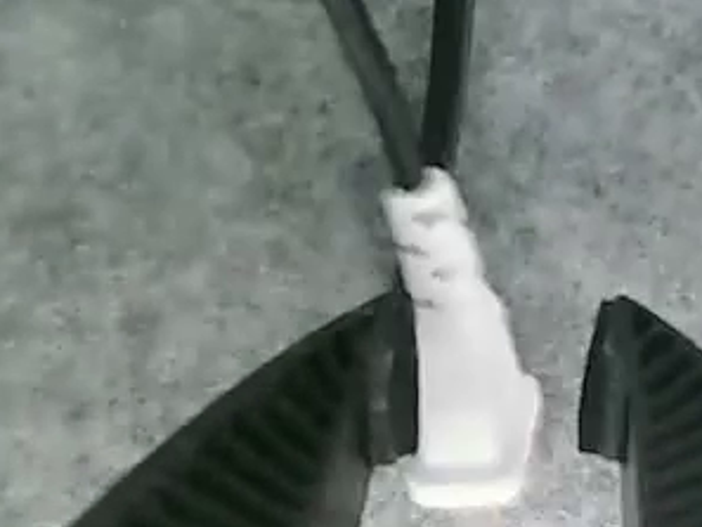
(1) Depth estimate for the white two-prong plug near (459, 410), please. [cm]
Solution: Maybe 13.2 centimetres.
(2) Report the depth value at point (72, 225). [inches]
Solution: Its depth is about 5.4 inches.
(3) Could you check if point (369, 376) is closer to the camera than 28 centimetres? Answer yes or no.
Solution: Yes.
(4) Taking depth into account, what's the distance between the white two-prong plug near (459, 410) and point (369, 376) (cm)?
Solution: Around 1.9 centimetres.
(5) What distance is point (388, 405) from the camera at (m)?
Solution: Estimated at 0.117 metres.
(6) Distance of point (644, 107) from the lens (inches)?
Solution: The camera is 5.3 inches from point (644, 107).
